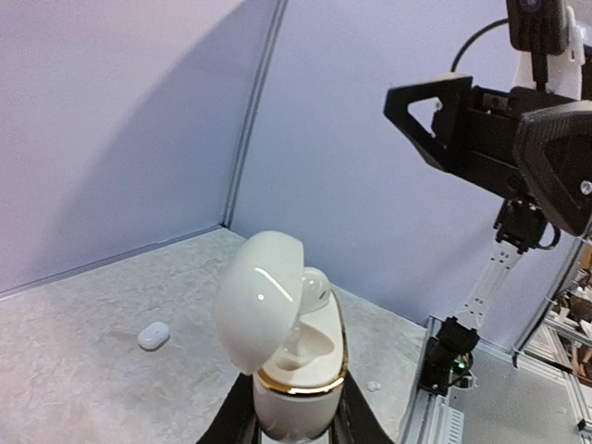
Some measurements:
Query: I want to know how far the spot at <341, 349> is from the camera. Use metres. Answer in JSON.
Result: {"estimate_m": 0.07}
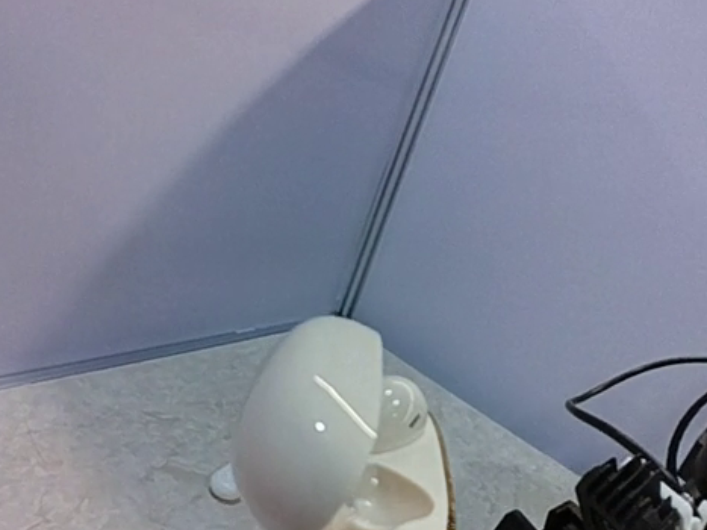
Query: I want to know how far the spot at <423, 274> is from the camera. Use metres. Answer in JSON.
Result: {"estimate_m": 1.03}
